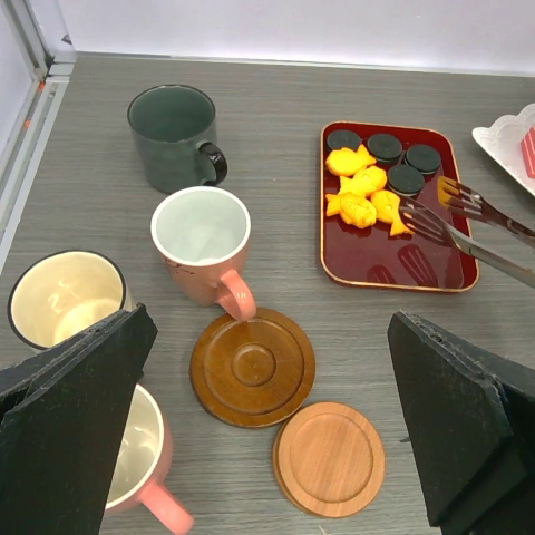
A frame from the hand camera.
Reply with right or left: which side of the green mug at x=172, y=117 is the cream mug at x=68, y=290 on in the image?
left
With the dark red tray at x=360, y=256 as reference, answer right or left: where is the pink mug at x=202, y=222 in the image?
left
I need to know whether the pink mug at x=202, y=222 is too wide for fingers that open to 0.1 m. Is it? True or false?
False.
